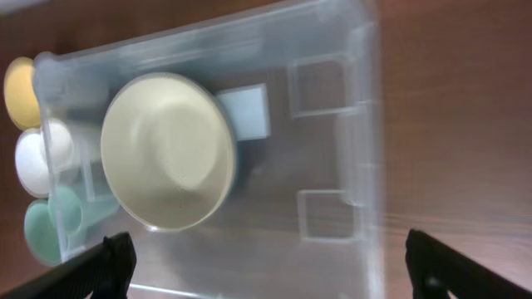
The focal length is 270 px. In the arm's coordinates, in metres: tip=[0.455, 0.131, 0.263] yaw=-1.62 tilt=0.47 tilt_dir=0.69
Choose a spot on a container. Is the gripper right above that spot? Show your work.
Container: at (287, 244)
Going straight down, the gripper lands at: (333, 159)
Error right in the image ≈ -0.060 m
Error up in the image ≈ -0.125 m
Image right, in the arm's axes = (cos(yaw), sin(yaw)) = (cos(-1.62), sin(-1.62)) = (-0.049, -0.999)
Image up, in the arm's axes = (-sin(yaw), cos(yaw)) = (0.999, -0.049)
Move = error right · image right + error up · image up = -0.060 · (-0.049, -0.999) + (-0.125) · (0.999, -0.049) = (-0.122, 0.066) m
New position = tip + move = (0.455, 0.131) + (-0.122, 0.066) = (0.333, 0.197) m
Distance to move = √((-0.122)² + 0.066²) = 0.139 m
Lined up (within 0.02 m)? 0.139 ≥ 0.02, so no
